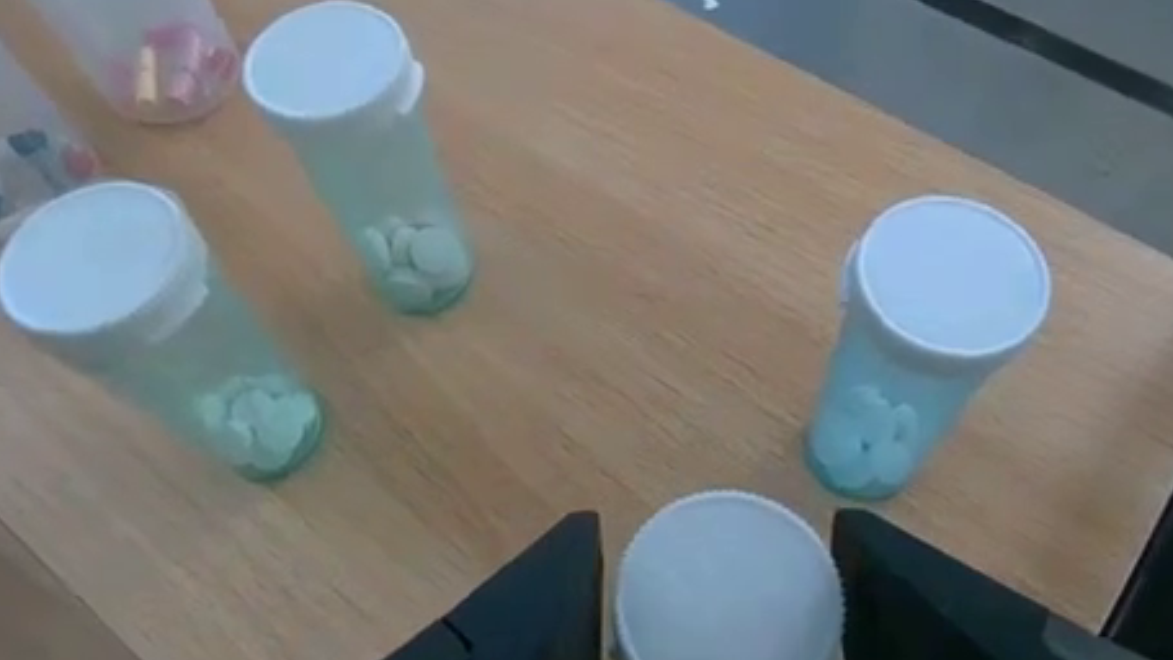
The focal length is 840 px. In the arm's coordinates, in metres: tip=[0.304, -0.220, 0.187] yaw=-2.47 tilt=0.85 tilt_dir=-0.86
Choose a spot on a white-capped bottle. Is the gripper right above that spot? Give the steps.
White-capped bottle: pixel (725, 612)
Where the gripper would land: (731, 542)
Gap right in the picture ≈ -0.002 m
Gap up in the picture ≈ -0.012 m
Picture right, in the arm's axes = (cos(yaw), sin(yaw)) = (cos(-2.47), sin(-2.47)) = (-0.783, -0.622)
Picture up, in the arm's axes = (-sin(yaw), cos(yaw)) = (0.622, -0.783)
Move = gap right × picture right + gap up × picture up = -0.002 × (-0.783, -0.622) + (-0.012) × (0.622, -0.783) = (-0.006, 0.011) m
Goal = tip + move = (0.304, -0.220) + (-0.006, 0.011) = (0.298, -0.209) m
Distance to move = √((-0.006)² + 0.011²) = 0.013 m
Lined up (within 0.02 m)? 0.013 < 0.02, so yes
